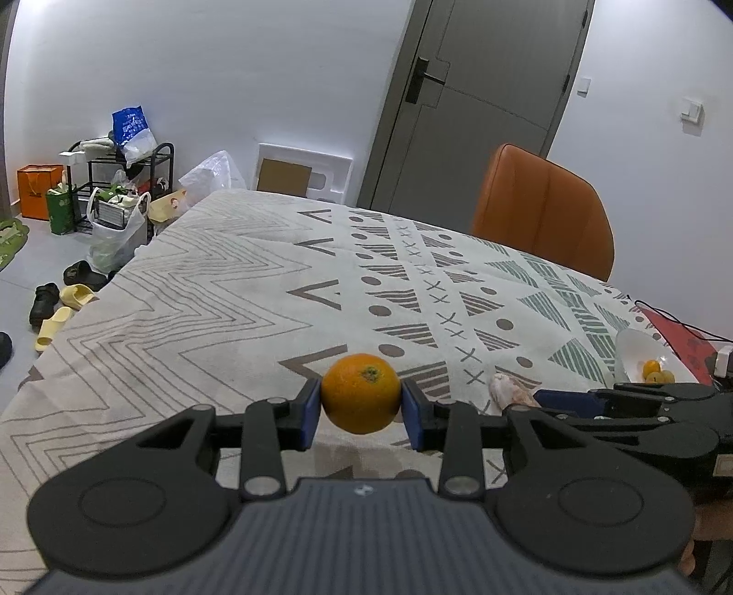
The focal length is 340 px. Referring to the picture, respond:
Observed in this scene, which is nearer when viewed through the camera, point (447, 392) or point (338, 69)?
point (447, 392)

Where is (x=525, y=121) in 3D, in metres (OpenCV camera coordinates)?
(0.829, -0.941, 1.413)

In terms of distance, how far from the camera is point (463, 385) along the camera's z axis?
0.759 ft

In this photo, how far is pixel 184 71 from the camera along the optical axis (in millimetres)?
1201

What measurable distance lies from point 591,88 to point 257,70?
1606mm

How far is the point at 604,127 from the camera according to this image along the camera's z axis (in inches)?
41.79

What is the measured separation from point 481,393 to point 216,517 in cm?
21.7

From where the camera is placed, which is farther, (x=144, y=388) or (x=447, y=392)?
(x=447, y=392)

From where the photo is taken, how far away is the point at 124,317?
0.197 meters

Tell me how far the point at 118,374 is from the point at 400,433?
0.174 m

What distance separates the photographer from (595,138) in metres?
1.136

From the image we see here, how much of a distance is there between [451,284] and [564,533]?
0.305 metres

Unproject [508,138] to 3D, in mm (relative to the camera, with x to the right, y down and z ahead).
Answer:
(738, -852, 1474)

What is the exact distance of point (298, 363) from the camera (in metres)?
0.208

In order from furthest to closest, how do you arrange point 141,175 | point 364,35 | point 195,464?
point 141,175
point 364,35
point 195,464

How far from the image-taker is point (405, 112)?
141.3cm

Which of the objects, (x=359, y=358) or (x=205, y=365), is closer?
(x=359, y=358)

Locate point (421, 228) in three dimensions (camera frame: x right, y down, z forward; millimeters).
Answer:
(81, -107, 463)

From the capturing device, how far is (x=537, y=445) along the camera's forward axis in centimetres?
7.0

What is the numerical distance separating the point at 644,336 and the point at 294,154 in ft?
5.106

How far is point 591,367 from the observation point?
11.31 inches

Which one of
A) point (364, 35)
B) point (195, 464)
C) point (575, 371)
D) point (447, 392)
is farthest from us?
point (364, 35)

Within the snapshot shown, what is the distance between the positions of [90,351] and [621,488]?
0.257 meters
